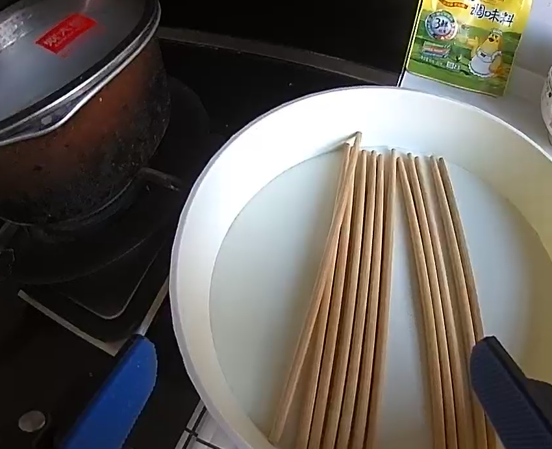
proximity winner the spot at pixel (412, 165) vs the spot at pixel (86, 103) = The spot at pixel (86, 103).
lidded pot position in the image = (49, 98)
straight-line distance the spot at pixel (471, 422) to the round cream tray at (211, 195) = 0.217 metres.
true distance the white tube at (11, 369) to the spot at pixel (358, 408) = No white tube in view.
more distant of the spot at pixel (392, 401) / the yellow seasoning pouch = The yellow seasoning pouch.
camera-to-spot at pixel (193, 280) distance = 0.228 metres.
